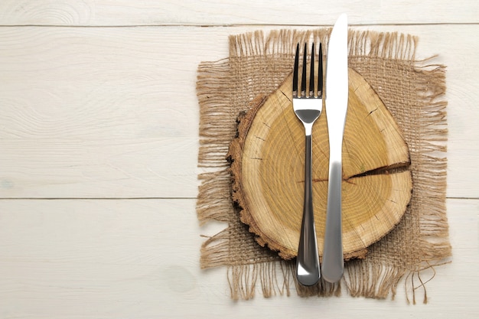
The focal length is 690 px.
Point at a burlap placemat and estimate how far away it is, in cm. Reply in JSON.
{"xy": [410, 115], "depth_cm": 61.8}
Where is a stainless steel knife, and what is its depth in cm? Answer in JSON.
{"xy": [335, 144], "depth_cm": 58.6}
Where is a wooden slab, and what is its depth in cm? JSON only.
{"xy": [285, 171], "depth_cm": 58.7}
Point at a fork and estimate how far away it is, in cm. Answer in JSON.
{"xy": [307, 116], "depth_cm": 58.9}
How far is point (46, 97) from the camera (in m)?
0.637
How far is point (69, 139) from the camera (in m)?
0.631
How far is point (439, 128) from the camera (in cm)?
62.4
